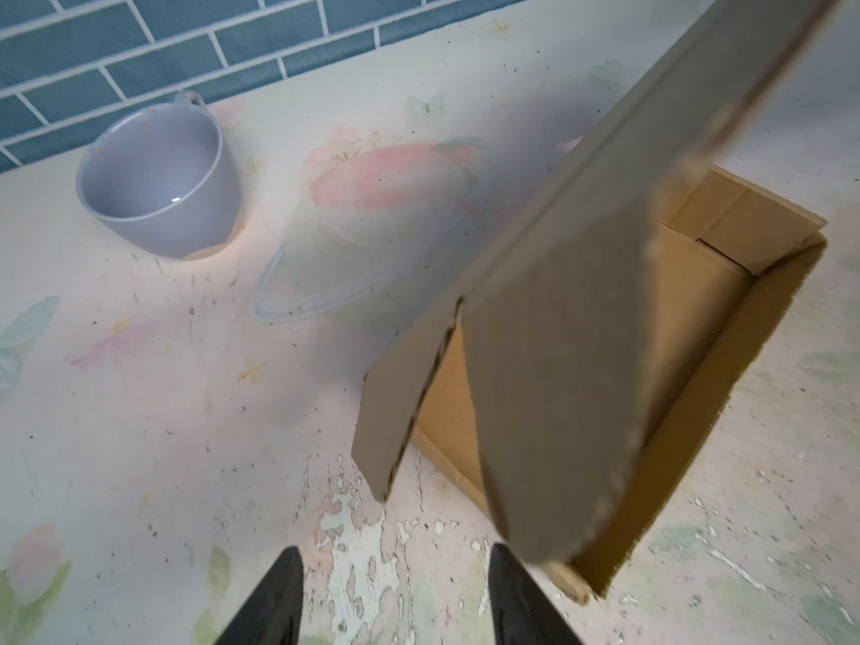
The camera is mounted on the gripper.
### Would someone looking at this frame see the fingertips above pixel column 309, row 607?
Yes.

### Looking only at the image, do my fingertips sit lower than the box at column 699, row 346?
Yes.

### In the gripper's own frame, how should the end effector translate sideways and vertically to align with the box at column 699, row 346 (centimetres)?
Go 23.2 cm to the right and 3.7 cm down.

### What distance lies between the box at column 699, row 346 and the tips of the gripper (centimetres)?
Estimated at 29.7 cm.

